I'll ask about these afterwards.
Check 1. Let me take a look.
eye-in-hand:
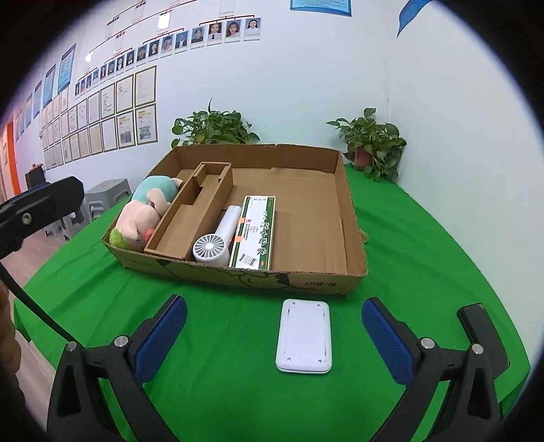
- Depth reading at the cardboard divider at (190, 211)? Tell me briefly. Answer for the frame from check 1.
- Maybe 38.0 cm.
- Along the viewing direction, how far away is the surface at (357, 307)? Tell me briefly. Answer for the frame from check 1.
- I'd say 30.3 cm.
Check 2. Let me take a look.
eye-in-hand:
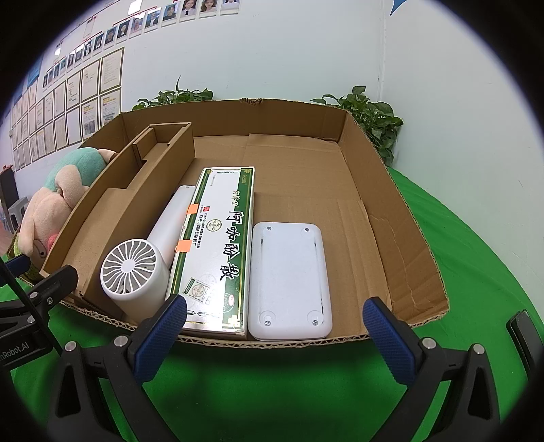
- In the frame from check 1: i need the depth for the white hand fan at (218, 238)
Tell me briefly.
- Maybe 32.3 cm.
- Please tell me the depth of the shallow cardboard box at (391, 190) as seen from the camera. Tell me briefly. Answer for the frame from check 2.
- 23.0 cm, roughly.
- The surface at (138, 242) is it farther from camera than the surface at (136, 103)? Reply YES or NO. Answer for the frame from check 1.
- NO
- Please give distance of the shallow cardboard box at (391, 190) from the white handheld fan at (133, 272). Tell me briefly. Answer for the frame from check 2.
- It comes to 28.9 cm.
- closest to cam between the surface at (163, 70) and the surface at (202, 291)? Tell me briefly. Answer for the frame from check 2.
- That would be the surface at (202, 291).
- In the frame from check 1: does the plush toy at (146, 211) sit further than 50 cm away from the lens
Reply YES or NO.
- NO
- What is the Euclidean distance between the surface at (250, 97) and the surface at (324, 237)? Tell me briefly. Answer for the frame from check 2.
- It's about 125.5 cm.
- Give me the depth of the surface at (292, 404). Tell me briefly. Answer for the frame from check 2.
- It's about 12.6 cm away.
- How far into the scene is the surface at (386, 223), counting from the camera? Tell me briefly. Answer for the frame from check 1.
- Looks like 57.4 cm.
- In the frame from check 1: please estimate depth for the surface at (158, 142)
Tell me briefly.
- Looks like 144.2 cm.
